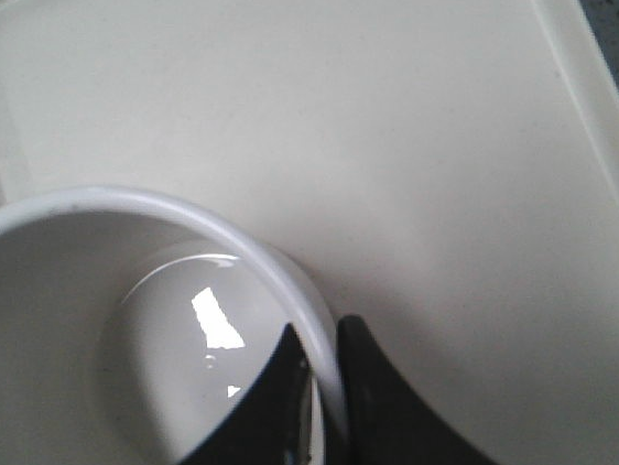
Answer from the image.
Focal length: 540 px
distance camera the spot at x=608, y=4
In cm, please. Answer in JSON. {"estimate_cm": 19.8}
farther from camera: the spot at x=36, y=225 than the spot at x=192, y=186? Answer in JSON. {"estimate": false}
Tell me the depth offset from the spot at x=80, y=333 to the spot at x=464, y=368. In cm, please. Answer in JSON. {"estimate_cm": 2.5}
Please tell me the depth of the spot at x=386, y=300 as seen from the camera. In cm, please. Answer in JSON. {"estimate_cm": 19.1}
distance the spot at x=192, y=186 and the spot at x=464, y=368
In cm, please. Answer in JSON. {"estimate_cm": 11.5}
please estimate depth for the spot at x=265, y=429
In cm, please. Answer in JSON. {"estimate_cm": 7.6}
